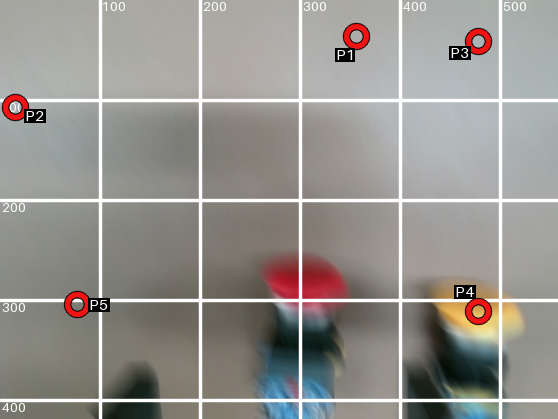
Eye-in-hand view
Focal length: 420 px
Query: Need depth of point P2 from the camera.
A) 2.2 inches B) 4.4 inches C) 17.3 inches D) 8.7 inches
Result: D
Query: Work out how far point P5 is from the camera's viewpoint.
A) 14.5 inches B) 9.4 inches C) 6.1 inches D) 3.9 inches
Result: B
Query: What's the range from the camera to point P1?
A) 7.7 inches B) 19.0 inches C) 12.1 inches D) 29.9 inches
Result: A
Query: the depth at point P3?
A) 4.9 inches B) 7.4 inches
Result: B
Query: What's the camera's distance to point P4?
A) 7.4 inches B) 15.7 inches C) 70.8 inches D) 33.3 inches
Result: A
